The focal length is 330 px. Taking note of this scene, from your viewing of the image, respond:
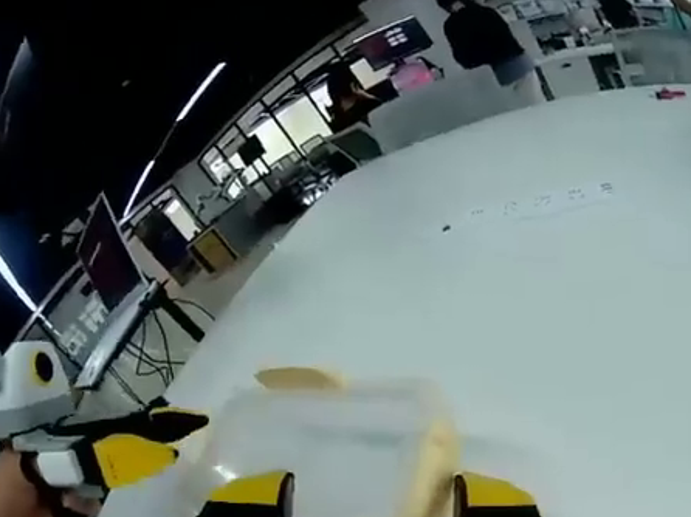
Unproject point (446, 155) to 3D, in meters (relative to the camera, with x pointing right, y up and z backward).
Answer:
(0.216, 0.234, -0.672)

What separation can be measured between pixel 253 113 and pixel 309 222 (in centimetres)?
507.4

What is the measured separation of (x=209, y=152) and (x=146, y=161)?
4.426ft

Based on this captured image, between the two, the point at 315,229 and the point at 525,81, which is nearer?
the point at 315,229

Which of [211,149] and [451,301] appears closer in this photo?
[451,301]

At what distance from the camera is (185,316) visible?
0.804m

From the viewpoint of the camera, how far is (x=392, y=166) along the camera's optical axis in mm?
845

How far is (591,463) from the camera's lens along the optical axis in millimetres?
107

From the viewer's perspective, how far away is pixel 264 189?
4.726 m

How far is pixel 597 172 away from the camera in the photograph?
0.311 metres

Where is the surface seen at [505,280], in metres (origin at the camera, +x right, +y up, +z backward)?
(0.140, -0.016, -0.262)

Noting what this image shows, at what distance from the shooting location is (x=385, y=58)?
234.0 centimetres

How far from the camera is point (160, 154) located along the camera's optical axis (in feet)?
14.099

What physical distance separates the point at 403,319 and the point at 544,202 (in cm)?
21.7

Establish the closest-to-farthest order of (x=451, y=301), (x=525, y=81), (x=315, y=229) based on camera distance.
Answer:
(x=451, y=301), (x=315, y=229), (x=525, y=81)

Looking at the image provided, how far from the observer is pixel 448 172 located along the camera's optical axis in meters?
0.571

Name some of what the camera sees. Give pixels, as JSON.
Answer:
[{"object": "container", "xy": [333, 488]}]

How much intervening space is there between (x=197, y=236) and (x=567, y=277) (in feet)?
15.460
